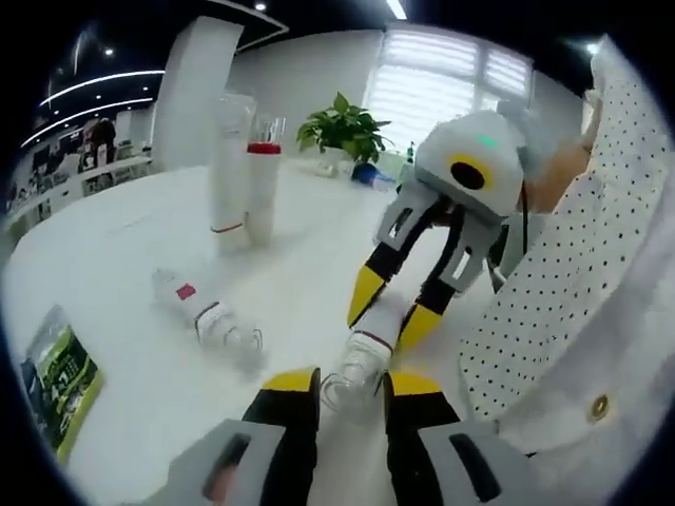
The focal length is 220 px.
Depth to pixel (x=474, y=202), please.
13.6 cm from the camera.
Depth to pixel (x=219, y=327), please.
13.6 cm from the camera.
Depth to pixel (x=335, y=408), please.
12.5 cm from the camera.
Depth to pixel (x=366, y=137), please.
79.3 cm from the camera.
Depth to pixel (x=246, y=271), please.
22.9 cm from the camera.
